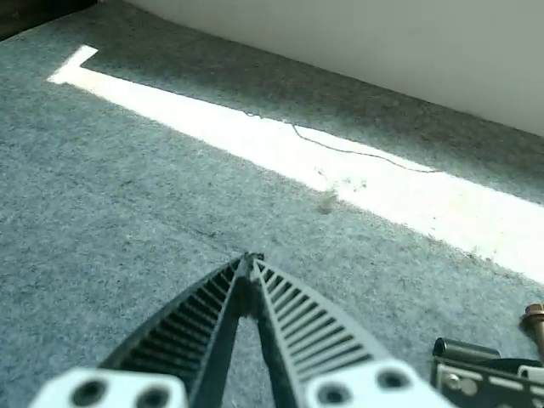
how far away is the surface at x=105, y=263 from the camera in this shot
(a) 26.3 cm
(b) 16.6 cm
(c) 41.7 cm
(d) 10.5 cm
(a) 26.3 cm
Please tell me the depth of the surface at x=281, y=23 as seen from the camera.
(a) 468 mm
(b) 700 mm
(a) 468 mm
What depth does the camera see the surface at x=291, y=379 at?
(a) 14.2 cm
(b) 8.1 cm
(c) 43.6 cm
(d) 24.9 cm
(b) 8.1 cm
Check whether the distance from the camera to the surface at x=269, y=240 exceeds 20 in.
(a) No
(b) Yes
(a) No
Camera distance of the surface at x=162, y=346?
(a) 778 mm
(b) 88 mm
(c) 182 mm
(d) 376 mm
(b) 88 mm
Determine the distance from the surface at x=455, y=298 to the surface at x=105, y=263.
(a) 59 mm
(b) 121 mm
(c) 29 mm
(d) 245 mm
(d) 245 mm
